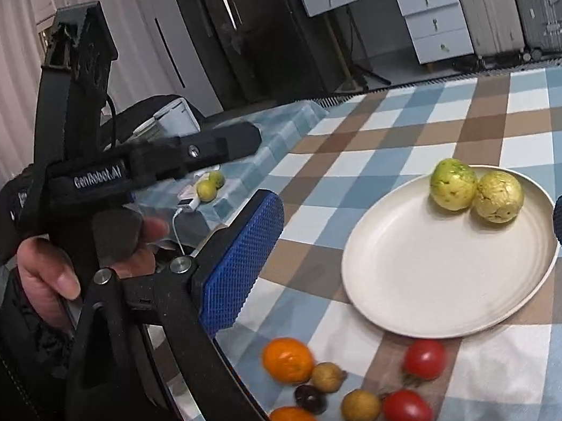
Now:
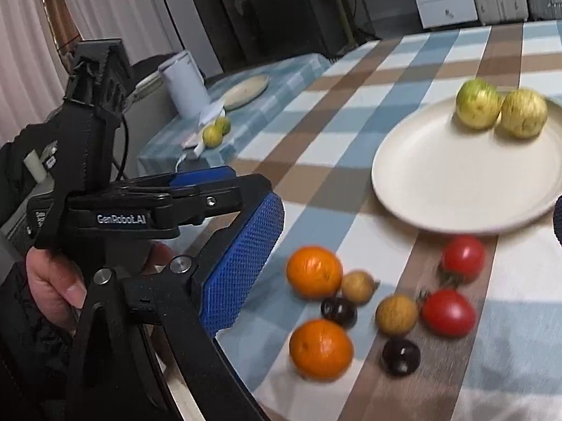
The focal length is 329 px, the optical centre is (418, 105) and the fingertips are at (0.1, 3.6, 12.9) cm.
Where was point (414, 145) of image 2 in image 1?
[385, 233]
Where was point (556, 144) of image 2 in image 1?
[532, 230]
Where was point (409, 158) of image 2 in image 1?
[379, 248]
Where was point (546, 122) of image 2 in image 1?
[522, 206]
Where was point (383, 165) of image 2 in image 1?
[353, 255]
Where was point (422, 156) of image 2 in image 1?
[393, 246]
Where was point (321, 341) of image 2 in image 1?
out of view
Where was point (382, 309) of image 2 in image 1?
[345, 404]
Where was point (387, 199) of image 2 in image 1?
[354, 295]
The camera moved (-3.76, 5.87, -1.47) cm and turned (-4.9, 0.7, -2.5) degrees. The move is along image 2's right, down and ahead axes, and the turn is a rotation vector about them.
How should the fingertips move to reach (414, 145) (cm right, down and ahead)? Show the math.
Match in image 1: (385, 233)
Lens distortion: too large to triangulate
Estimated depth ≈ 35.9 cm
Right of the camera = (x − centre x) × depth ÷ focal length = (414 − 418) × 35.9 ÷ 329 = -0.4 cm
Down from the camera = (y − centre y) × depth ÷ focal length = (145 − 105) × 35.9 ÷ 329 = 4.4 cm
From the fingertips = (right, down, depth) − fingertips = (-0.4, 4.4, 35.9) − (0.1, 3.6, 12.9) = (-0.5, 0.8, 23.0) cm
Is that point where the fingertips would close? no
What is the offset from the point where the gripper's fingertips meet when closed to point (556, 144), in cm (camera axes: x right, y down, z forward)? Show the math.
Match in image 1: (532, 230)
Lens distortion: too large to triangulate
Estimated depth ≈ 30.0 cm
Right of the camera ≈ 13.5 cm
Down from the camera ≈ 3.8 cm
From the fingertips = (right, down, depth) − fingertips = (13.5, 3.8, 30.0) − (0.1, 3.6, 12.9) = (13.4, 0.2, 17.1) cm
Is that point where the fingertips would close? no
